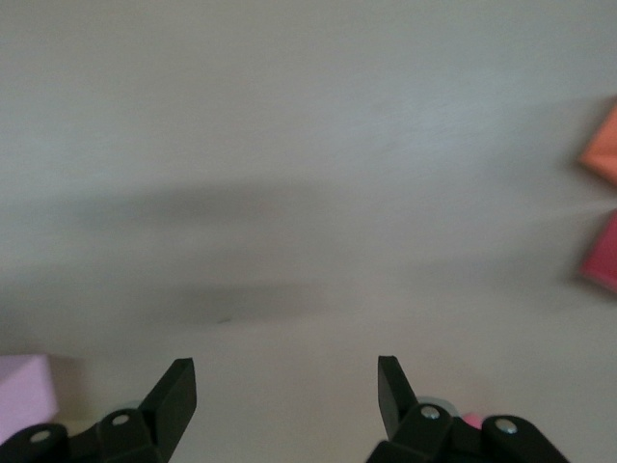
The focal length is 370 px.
<question>Pushing the orange block @ column 599, row 156 in a straight line until it touches the pink block @ column 29, row 404: which way does the orange block @ column 599, row 156 travel in the camera's view, right or left?
1) right
2) left</question>
<answer>2</answer>
<question>Working rightmost-first in the camera view, which should be grasped before the other, the pink block @ column 29, row 404 or the orange block @ column 599, row 156?
1) the pink block
2) the orange block</question>
<answer>2</answer>
<question>Going from the top of the image toward the bottom, which do you get to later: the orange block @ column 599, row 156 or the pink block @ column 29, row 404?
1) the orange block
2) the pink block</question>
<answer>2</answer>
<question>To crop the pink block @ column 29, row 404 out of the photo while keeping the orange block @ column 599, row 156, which edge should you trim from: top or bottom?
1) top
2) bottom</question>
<answer>2</answer>
